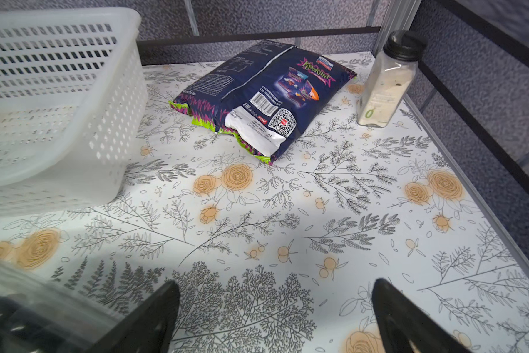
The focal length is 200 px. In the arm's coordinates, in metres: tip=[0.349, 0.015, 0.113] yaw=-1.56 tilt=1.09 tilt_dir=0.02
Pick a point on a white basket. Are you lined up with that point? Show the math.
White basket: pixel (68, 92)
Where the gripper would land, going straight down: (275, 309)
Gap right in the image ≈ -0.339 m
Gap up in the image ≈ 0.278 m
Image right, in the arm's axes = (cos(yaw), sin(yaw)) = (cos(-1.56), sin(-1.56)) = (0.011, -1.000)
Image up, in the arm's axes = (-sin(yaw), cos(yaw)) = (1.000, 0.011)
Move = gap right × image right + gap up × image up = -0.339 × (0.011, -1.000) + 0.278 × (1.000, 0.011) = (0.274, 0.342) m
New position = tip + move = (0.349, 0.015) + (0.274, 0.342) = (0.623, 0.357) m
Distance to move = √(0.274² + 0.342²) = 0.438 m
Lined up (within 0.02 m)? 0.438 ≥ 0.02, so no
